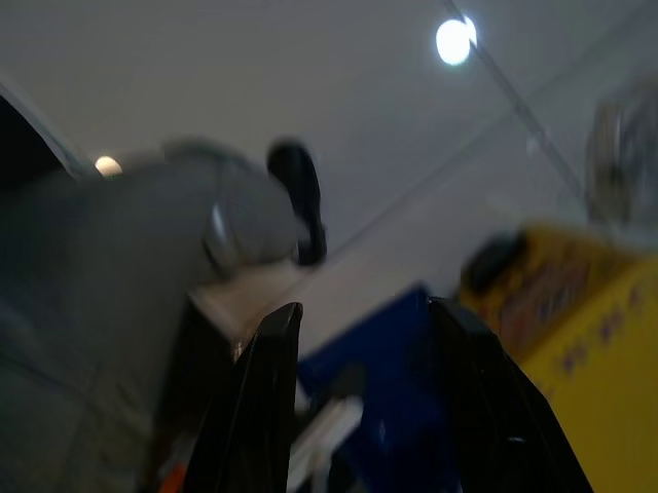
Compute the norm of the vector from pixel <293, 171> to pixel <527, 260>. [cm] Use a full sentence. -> As the crow flies, pixel <293, 171> to pixel <527, 260> is 37.1 cm.
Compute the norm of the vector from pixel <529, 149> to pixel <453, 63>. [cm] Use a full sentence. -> As the crow flies, pixel <529, 149> to pixel <453, 63> is 17.6 cm.
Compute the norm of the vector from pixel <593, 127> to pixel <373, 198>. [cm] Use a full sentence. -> As the crow flies, pixel <593, 127> to pixel <373, 198> is 35.0 cm.
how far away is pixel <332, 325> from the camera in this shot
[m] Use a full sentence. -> Pixel <332, 325> has a depth from the camera of 0.679 m.
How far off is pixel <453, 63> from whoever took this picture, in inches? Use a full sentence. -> Relative to the camera, pixel <453, 63> sits at a depth of 24.4 in.
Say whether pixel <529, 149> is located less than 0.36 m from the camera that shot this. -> No
